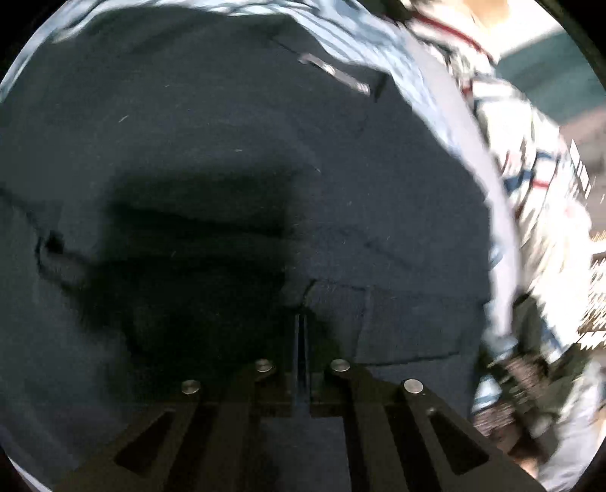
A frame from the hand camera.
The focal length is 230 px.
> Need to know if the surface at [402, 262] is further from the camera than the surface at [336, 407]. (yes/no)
yes
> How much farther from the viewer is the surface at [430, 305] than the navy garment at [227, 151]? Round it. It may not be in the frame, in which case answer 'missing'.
~7 cm
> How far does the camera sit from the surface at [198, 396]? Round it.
~6 cm
